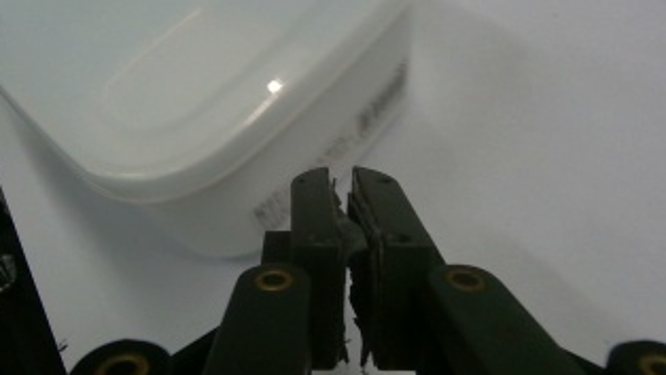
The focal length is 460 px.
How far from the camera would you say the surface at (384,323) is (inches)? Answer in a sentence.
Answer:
The surface at (384,323) lies at roughly 3.0 in from the camera.
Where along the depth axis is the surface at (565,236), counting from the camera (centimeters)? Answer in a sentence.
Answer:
In this image, the depth of the surface at (565,236) is roughly 14.4 cm.
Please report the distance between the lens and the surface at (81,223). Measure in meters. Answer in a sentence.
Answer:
In this image, the depth of the surface at (81,223) is roughly 0.170 m.
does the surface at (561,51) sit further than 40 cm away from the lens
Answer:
no
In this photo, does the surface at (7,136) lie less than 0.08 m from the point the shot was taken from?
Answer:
no
